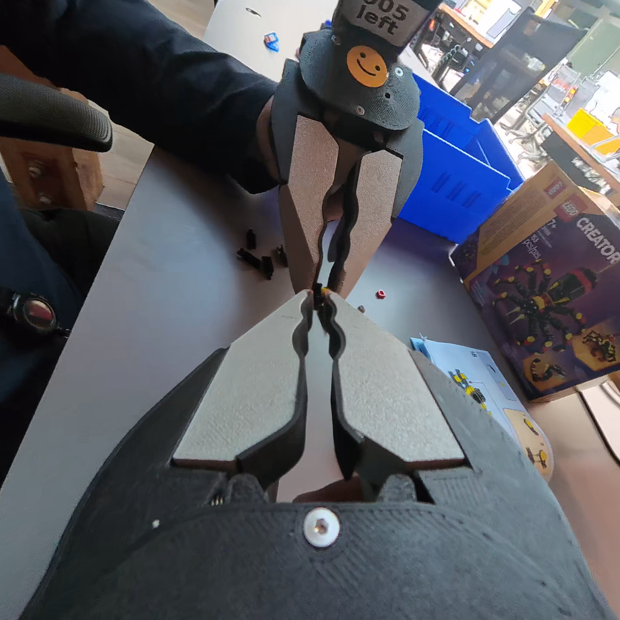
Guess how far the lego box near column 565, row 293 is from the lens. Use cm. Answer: The depth is 26.9cm.
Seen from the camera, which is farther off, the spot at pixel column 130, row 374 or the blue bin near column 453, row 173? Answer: The blue bin near column 453, row 173 is farther.
